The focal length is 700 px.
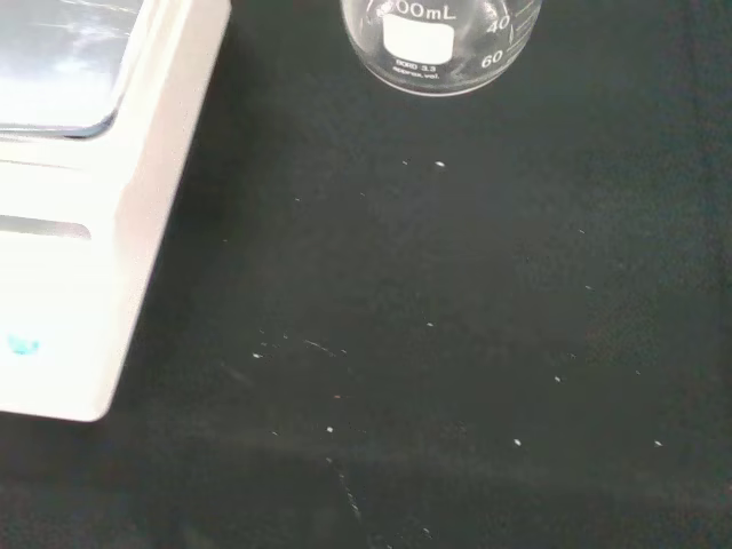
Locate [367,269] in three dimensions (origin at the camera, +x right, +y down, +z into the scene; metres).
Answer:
(-0.001, -0.003, 0.319)

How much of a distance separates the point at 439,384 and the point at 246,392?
81 millimetres

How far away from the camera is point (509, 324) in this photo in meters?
0.310

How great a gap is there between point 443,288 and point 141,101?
0.490 ft

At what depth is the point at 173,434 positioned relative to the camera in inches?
11.10

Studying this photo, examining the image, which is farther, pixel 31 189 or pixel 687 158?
pixel 687 158

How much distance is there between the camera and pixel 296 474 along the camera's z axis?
27.7 centimetres

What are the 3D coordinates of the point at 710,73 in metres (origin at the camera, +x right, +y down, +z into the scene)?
(0.185, -0.110, 0.383)

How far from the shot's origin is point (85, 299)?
0.258m

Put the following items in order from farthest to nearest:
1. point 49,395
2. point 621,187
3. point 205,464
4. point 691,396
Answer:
point 621,187, point 691,396, point 205,464, point 49,395

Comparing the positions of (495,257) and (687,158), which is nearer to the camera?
(495,257)

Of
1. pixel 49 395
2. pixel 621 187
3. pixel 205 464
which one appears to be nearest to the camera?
pixel 49 395

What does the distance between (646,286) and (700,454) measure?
0.251 ft

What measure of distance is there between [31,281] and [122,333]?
0.039 metres

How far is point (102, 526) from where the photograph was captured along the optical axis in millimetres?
265

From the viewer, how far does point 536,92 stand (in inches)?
14.63

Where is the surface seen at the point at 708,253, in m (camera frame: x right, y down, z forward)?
(0.159, -0.010, 0.331)

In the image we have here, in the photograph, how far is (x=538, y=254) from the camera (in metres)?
0.327

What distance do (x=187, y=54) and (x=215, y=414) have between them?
0.162 m

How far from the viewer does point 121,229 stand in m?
0.267

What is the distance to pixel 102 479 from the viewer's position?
0.895 feet

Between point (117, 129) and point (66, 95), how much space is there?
2.1cm

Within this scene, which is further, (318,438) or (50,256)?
(318,438)
